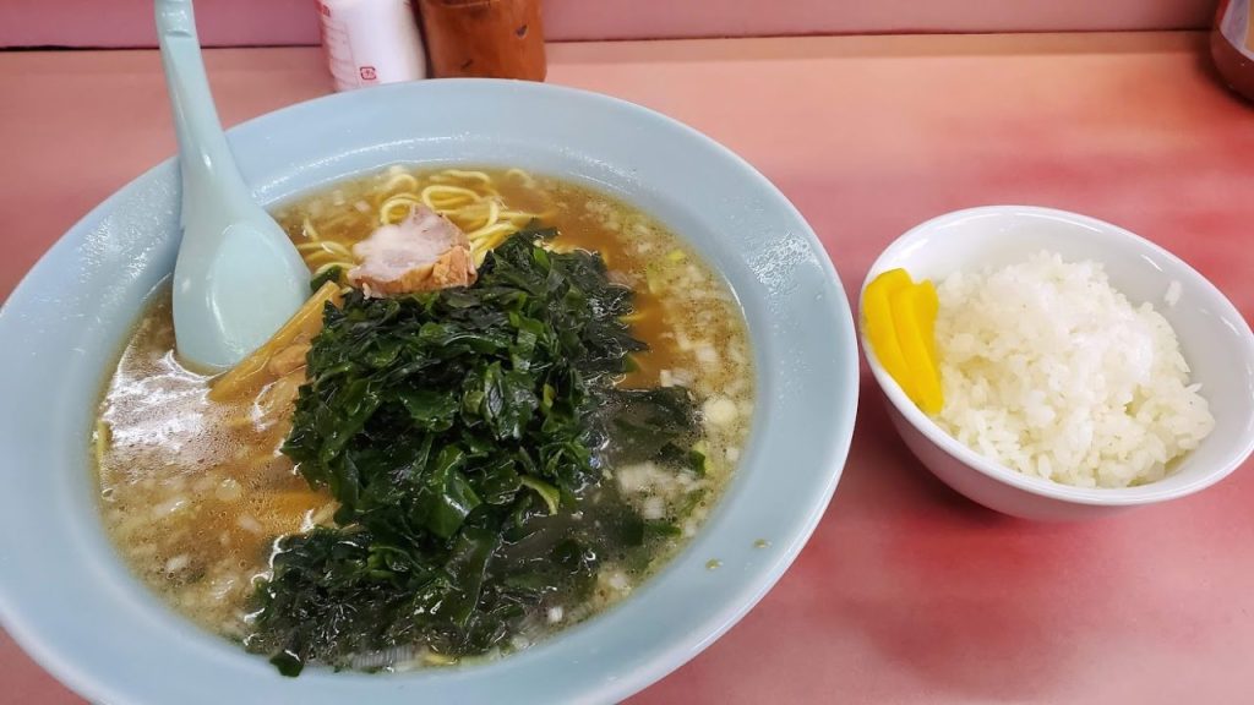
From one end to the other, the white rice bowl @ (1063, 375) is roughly 8 centimeters.
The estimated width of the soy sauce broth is 19 centimeters.
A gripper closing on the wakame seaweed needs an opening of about 10 centimeters.
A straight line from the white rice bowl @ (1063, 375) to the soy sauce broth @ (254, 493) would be 22 centimeters long.
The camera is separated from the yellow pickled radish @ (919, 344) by 27 centimeters.
